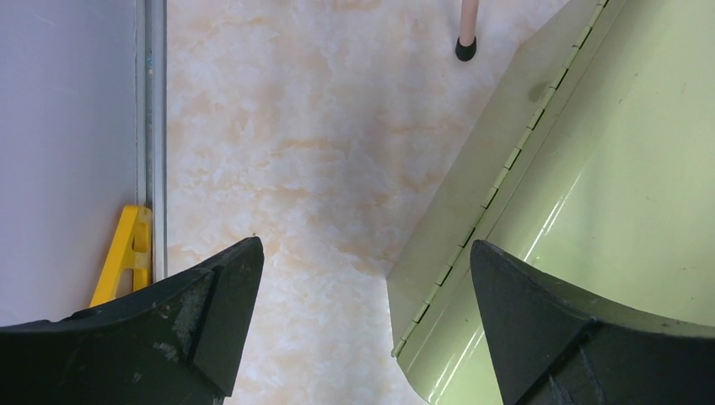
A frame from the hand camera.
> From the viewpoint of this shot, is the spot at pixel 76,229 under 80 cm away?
Yes
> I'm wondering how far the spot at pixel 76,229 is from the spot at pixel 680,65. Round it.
47 cm
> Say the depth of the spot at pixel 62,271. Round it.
33 cm
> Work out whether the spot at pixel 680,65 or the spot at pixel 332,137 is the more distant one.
The spot at pixel 332,137
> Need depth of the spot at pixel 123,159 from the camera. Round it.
41 cm
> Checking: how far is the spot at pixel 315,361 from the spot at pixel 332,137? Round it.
24 cm
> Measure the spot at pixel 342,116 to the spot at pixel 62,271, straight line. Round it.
30 cm
